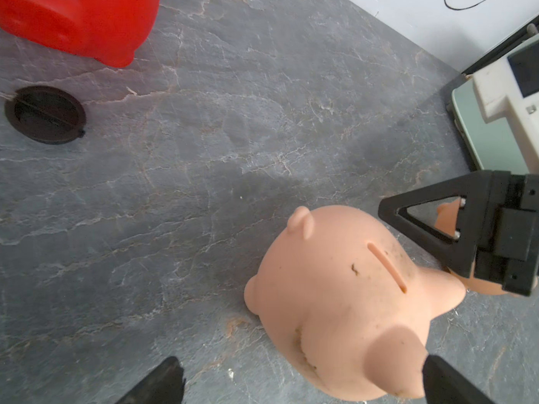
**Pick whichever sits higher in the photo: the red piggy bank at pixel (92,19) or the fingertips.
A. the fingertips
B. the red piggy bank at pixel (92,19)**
B

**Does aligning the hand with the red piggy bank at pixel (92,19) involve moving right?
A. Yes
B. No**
B

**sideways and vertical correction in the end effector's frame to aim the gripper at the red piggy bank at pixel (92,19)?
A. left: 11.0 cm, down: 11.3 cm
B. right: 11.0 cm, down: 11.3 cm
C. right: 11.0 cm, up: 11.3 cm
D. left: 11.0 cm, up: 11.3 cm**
D

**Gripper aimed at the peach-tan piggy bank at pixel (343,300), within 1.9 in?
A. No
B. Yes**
B

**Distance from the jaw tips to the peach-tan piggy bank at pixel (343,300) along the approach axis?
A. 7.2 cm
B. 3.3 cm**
B

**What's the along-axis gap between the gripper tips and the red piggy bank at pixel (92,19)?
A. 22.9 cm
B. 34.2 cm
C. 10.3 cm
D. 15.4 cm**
C

